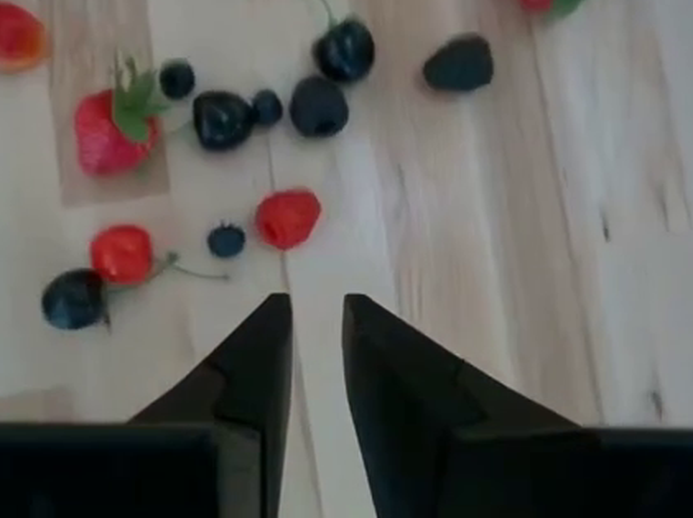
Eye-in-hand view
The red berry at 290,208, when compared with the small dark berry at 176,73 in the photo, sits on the right.
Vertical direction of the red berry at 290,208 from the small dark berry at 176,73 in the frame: down
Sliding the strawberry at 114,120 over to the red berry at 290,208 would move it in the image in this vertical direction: down.
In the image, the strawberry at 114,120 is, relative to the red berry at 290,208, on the left.
